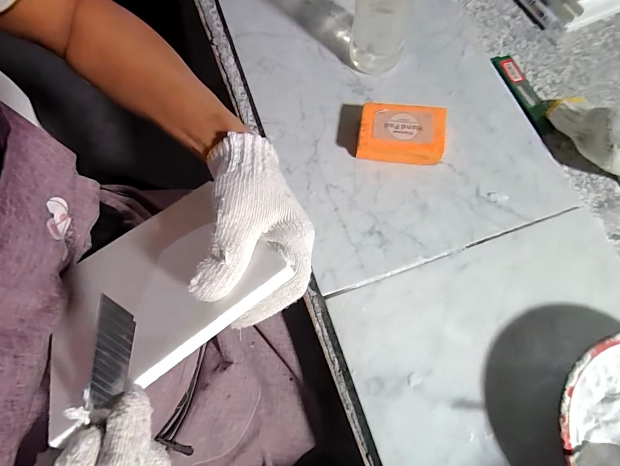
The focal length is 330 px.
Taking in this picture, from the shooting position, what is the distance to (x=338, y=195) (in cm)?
37.2

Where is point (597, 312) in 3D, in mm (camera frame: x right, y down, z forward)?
(284, 78, 325)

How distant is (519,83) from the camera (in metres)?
0.407

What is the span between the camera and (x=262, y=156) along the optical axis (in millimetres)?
238

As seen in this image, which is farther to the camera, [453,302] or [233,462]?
[233,462]

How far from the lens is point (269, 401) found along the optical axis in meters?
0.389

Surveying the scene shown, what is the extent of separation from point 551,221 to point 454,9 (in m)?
0.316

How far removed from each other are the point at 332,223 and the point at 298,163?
83 mm

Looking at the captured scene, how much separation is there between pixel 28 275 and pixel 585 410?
0.410 metres

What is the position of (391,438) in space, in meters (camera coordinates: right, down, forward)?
(0.074, 0.188, 0.301)

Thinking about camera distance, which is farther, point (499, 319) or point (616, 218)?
point (616, 218)

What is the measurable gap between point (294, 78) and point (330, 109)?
6.5 centimetres

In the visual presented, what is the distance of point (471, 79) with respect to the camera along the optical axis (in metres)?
0.413

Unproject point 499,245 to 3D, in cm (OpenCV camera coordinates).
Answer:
(20.2, 1.3, 35.0)

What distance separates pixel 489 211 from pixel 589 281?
4.63 inches

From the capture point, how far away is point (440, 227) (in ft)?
1.175

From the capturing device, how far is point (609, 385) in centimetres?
27.4

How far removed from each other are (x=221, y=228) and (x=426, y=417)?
0.256 m

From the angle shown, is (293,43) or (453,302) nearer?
(453,302)

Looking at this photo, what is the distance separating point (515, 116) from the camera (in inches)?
15.55

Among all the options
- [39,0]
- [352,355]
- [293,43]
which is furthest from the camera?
[293,43]

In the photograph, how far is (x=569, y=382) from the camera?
0.266 meters

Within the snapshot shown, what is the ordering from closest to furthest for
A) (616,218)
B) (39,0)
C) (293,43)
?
(39,0) < (616,218) < (293,43)
